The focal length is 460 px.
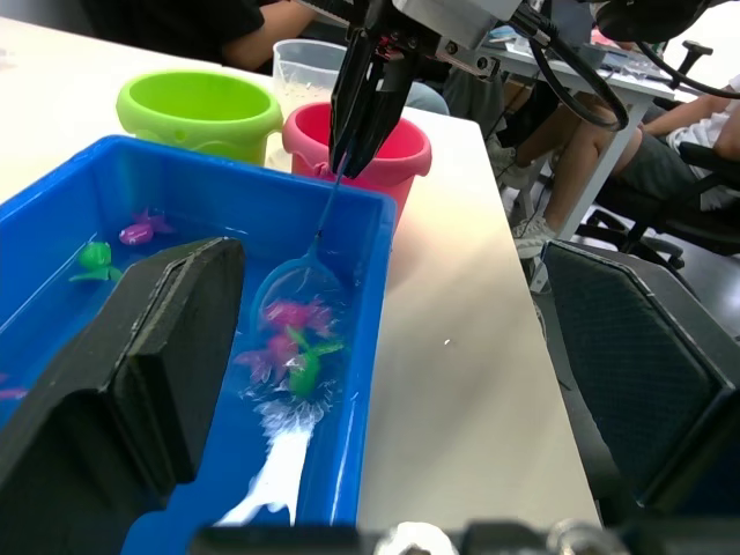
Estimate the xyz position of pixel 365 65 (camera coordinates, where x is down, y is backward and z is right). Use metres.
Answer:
(-0.095, -0.206, -0.002)

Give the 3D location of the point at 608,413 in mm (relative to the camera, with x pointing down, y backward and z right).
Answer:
(23, -75, 39)

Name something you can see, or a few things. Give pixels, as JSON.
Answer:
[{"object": "small round net", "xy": [289, 289]}, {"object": "pink bucket", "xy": [399, 157]}, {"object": "lime green bucket", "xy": [199, 111]}, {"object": "clear measuring cup", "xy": [303, 72]}]

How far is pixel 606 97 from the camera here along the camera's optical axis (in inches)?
9.81

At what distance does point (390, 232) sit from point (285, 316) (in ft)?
0.250

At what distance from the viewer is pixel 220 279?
0.262 feet

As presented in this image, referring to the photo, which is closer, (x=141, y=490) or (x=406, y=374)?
(x=141, y=490)

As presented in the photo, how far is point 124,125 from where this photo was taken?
30.5 centimetres

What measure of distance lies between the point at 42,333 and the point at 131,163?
0.380ft

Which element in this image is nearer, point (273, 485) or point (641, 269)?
point (641, 269)

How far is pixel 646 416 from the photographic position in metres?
0.066

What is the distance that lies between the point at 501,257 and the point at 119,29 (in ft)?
2.697

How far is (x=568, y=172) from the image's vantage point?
1413 mm

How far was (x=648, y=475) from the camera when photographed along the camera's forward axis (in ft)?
0.217

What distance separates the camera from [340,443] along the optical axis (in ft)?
0.479

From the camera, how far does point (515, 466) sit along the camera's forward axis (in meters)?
0.239

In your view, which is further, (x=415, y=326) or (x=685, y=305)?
(x=415, y=326)

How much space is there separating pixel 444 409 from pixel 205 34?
88.2 cm
